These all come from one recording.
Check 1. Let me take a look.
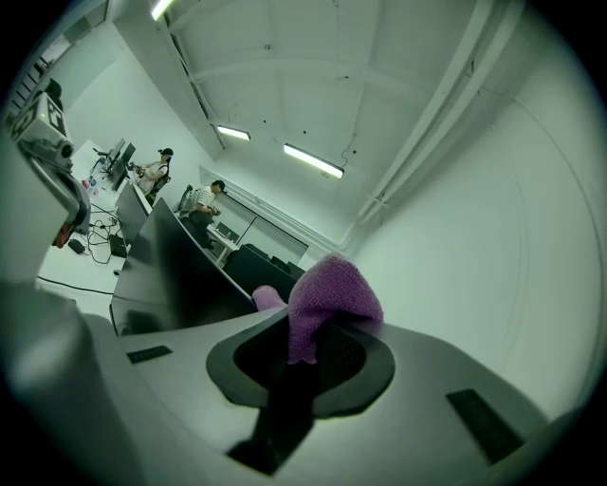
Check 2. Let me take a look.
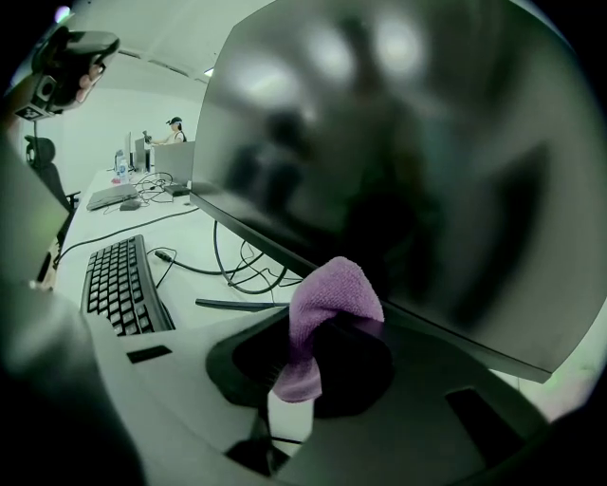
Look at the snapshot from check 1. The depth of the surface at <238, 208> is 4.21 m.
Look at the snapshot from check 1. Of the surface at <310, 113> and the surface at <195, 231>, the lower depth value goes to the surface at <195, 231>.
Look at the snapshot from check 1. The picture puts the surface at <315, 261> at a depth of 3.54 m.
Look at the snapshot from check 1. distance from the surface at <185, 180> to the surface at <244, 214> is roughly 2.40 m
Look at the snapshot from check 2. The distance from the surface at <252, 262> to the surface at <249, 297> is 0.08 m.
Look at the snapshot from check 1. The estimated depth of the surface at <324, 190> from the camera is 3.70 m.
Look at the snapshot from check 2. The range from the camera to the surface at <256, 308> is 0.19 m.
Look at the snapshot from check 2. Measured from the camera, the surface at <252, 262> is 0.27 m away.
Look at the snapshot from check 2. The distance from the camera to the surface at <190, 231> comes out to 0.33 m.
